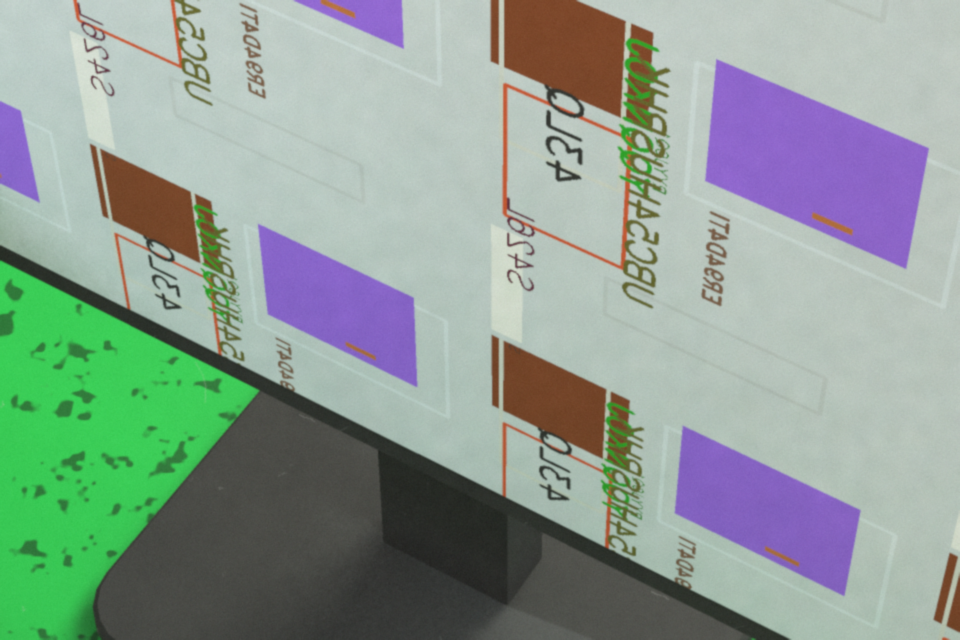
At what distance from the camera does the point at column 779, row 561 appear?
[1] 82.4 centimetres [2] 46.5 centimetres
1
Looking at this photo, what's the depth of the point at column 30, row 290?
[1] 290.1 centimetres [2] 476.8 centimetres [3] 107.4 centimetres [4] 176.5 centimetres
3
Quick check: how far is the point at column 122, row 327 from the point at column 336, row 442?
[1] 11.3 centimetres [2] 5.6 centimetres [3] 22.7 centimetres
1
